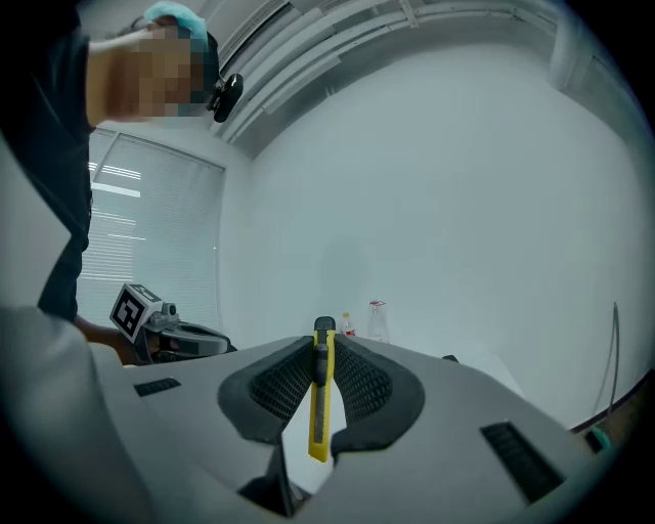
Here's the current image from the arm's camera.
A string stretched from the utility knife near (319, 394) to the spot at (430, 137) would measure 99.7 cm.
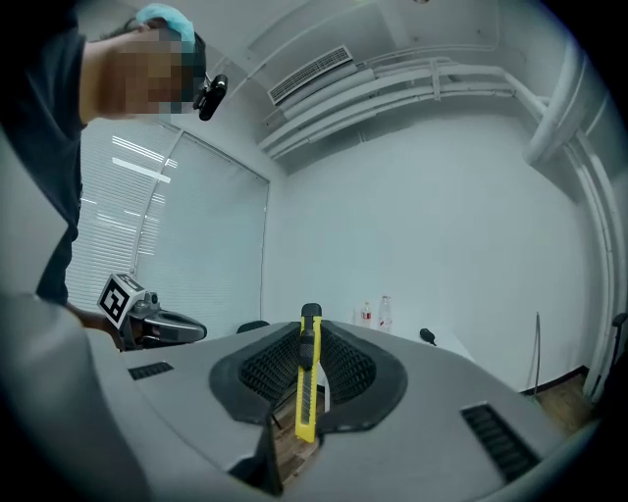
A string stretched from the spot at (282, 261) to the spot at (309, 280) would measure 45.4 cm.
